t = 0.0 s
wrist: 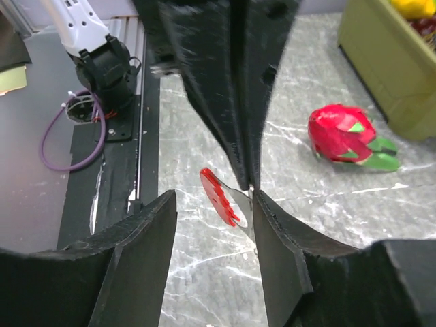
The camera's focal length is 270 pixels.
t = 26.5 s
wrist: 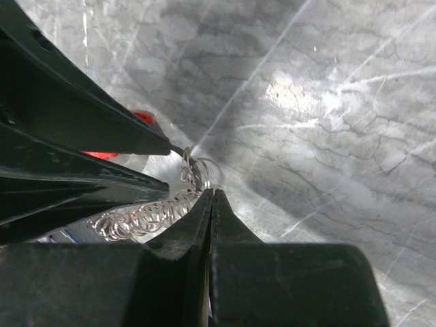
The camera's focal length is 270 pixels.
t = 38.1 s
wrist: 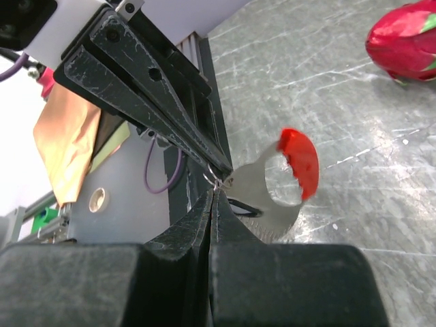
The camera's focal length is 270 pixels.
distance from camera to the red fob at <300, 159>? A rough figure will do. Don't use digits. Eight inches.
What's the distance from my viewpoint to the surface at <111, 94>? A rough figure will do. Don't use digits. Seven inches.
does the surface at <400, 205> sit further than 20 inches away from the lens No.
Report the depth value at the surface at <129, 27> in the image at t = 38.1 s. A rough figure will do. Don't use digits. Six inches.
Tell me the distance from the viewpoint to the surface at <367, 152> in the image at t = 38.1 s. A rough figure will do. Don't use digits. Fourteen inches.
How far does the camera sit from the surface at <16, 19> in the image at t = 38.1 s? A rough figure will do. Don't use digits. Six inches.
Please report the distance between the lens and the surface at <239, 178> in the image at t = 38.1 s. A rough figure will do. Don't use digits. Seven inches.
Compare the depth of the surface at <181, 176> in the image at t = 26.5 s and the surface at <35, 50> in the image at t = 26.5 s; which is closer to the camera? The surface at <35, 50> in the image at t = 26.5 s.
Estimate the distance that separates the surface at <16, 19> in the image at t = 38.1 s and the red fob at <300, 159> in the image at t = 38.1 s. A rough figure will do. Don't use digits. Eight inches.
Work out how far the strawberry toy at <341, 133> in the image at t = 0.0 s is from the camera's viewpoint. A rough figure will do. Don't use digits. Sixteen inches.
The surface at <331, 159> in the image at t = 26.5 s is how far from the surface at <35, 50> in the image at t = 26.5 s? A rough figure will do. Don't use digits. Five inches.
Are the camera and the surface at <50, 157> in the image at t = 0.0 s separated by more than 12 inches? Yes.
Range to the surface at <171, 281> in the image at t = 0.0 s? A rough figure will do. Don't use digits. Fifteen inches.
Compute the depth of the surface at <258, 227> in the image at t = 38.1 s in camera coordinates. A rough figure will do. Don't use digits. Eight inches.
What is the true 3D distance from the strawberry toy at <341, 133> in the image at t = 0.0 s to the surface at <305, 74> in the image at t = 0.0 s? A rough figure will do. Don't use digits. Nine inches.
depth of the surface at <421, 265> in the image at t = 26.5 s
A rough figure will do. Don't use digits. Five inches.
